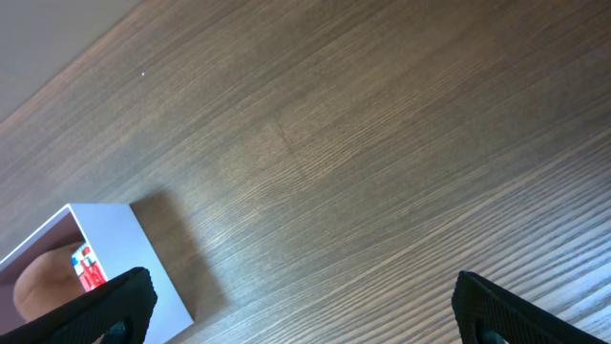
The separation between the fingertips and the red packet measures 0.377 m.
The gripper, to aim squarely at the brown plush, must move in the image down.
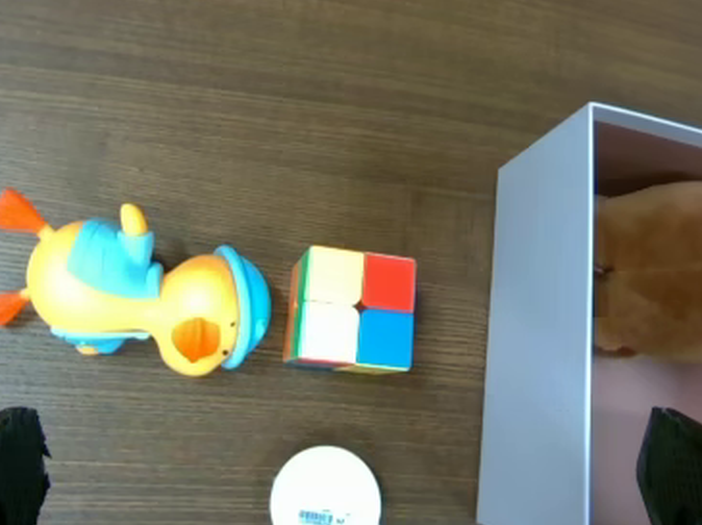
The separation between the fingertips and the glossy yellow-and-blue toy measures 0.184 m.
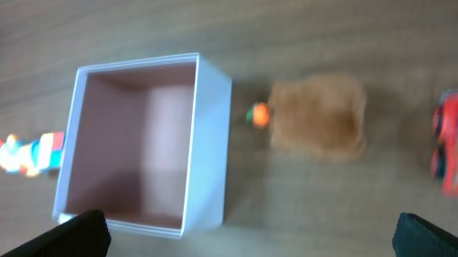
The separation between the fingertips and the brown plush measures 0.200 m.
